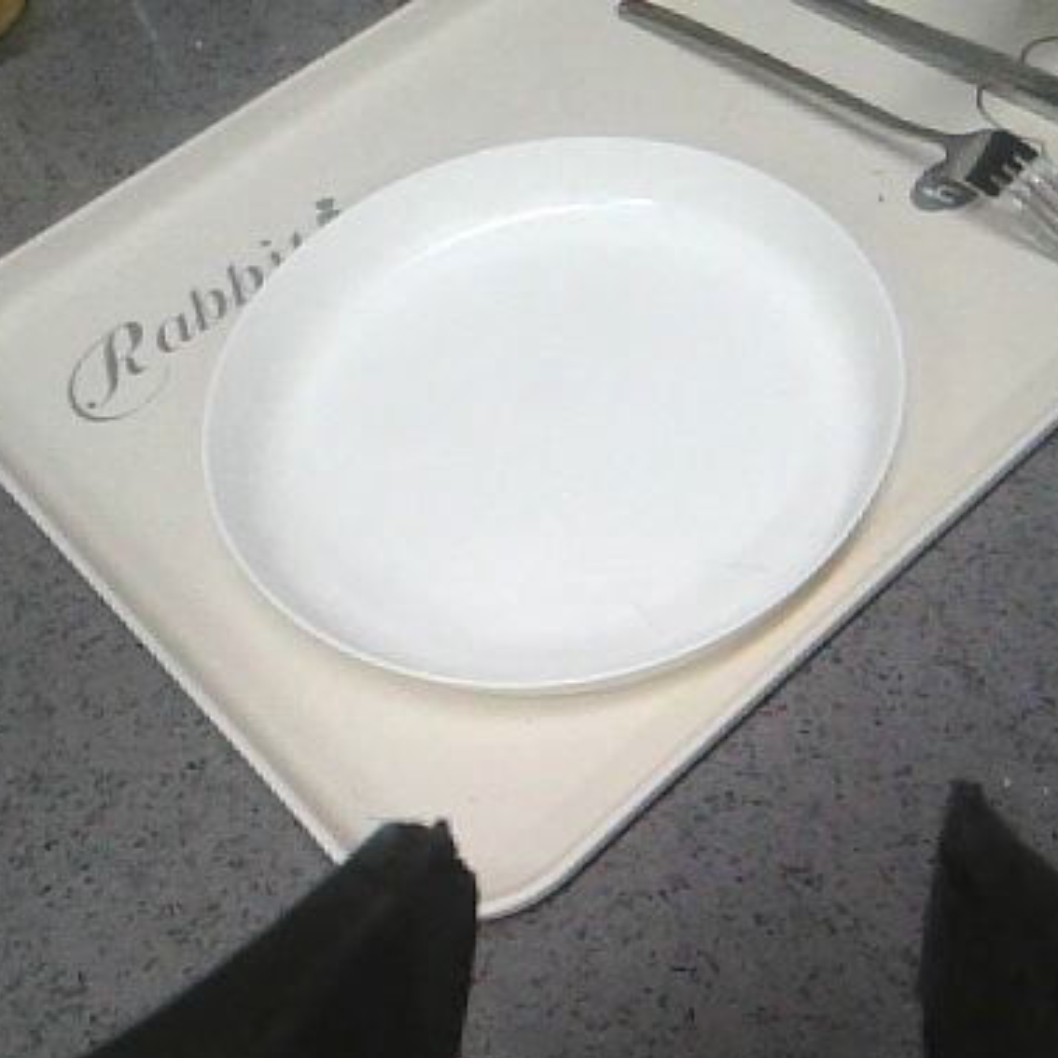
(1) Width across the plate, please. In cm, please.
Solution: Somewhere near 18.2 cm.
(2) distance camera the tray
In cm, please.
Solution: Roughly 40.6 cm.
(3) Give me the range from the camera to the fork located at column 992, row 166. In cm, please.
Solution: Somewhere near 40.9 cm.
(4) From where this photo was taken, how far away is the plate? In cm, please.
Solution: About 37.6 cm from the camera.
